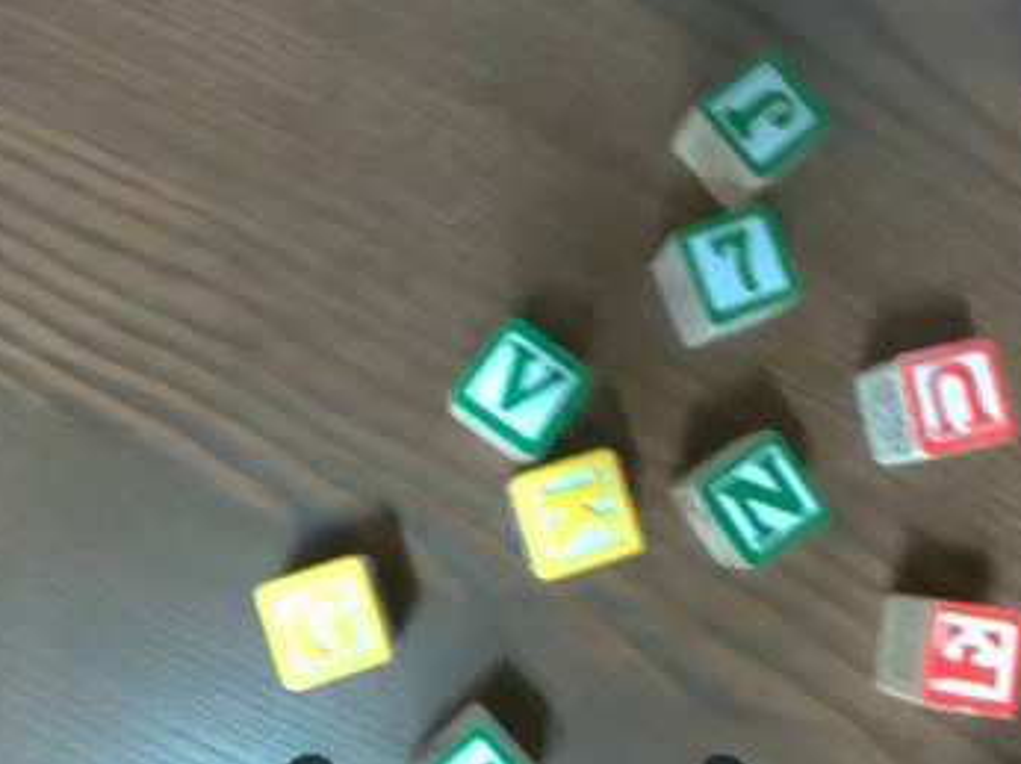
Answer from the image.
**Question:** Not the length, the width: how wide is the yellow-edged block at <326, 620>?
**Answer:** About 1.2 inches

